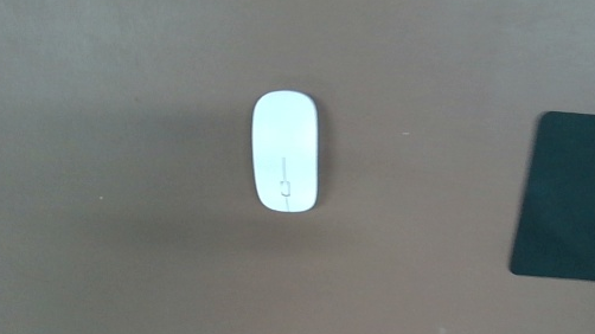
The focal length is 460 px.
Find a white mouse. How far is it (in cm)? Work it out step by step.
Pixel: (285, 116)
Edge pixels: (284, 90), (284, 211)
Size in the image = 211 - 90 = 121 px
Real size ~ 11.4 cm
Depth = focal length * real size / size in the image = 460 * 11.4 / 121 = 43.3 cm
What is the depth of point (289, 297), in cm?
49.4
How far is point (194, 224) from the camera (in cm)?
46.8
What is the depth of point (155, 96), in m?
0.427
